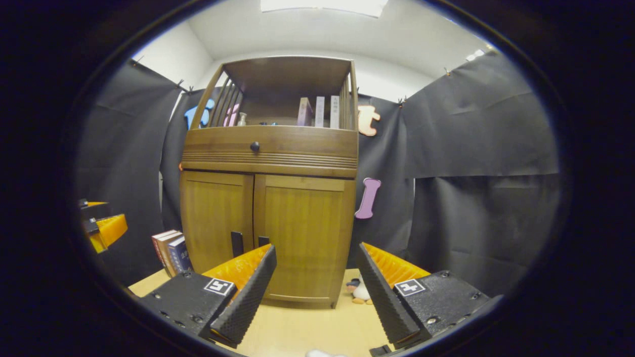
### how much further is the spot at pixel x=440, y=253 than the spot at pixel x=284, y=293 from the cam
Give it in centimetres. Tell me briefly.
It's 15.8 cm farther away.

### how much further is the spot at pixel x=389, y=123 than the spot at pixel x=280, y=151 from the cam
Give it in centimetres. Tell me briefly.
It's 65.9 cm farther away.

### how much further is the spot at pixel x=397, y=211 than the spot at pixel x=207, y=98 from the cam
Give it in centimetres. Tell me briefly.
It's 56.6 cm farther away.

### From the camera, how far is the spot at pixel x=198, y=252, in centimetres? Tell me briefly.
Approximately 39.1 cm.

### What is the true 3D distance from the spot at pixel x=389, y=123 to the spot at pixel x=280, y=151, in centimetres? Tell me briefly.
Approximately 101.0 cm.

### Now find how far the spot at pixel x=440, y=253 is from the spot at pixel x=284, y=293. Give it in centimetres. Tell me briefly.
Approximately 79.2 cm.

